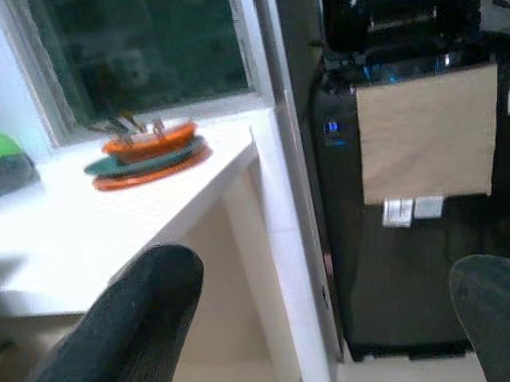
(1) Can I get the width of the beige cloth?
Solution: Around 30.4 cm, I'd say.
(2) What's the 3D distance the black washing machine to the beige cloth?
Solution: approx 14.3 cm
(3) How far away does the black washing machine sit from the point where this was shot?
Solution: 99.9 cm, roughly.
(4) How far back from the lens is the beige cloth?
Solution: It's 94.0 cm away.
